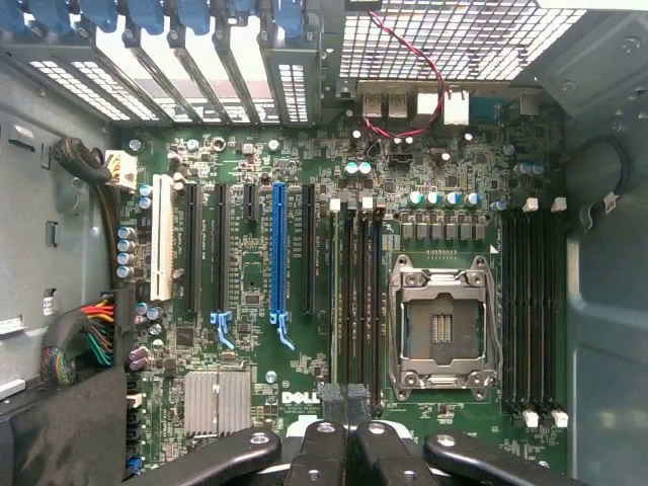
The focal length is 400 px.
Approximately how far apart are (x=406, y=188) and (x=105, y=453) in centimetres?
25.5

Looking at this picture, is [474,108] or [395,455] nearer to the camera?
[395,455]

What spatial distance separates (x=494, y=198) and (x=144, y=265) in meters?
0.256

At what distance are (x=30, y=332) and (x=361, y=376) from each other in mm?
200

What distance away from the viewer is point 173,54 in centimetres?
18.6

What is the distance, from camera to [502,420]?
0.930 ft

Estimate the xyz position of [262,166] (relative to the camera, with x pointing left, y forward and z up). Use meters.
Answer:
(0.043, 0.287, 0.058)

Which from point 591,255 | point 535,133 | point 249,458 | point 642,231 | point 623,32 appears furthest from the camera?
point 535,133

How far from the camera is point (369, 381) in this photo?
280 mm

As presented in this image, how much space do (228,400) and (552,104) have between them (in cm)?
31.5

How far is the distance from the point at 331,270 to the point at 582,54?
190 mm

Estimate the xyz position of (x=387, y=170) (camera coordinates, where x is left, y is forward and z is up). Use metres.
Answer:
(-0.046, 0.288, 0.056)

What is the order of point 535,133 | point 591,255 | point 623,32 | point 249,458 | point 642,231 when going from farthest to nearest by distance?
point 535,133
point 591,255
point 642,231
point 623,32
point 249,458

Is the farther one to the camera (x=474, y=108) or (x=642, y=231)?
(x=474, y=108)

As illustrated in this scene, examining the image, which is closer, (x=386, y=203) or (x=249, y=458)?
(x=249, y=458)

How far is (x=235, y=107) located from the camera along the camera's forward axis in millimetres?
256

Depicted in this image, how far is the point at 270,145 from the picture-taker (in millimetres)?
286

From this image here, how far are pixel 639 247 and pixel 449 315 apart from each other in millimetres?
119

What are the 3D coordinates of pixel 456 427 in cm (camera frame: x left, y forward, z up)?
(-9.5, 28.3, -12.9)

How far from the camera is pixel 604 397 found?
0.249 m

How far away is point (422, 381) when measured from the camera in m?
0.279

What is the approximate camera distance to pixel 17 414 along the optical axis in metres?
0.169

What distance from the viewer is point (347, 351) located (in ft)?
0.921
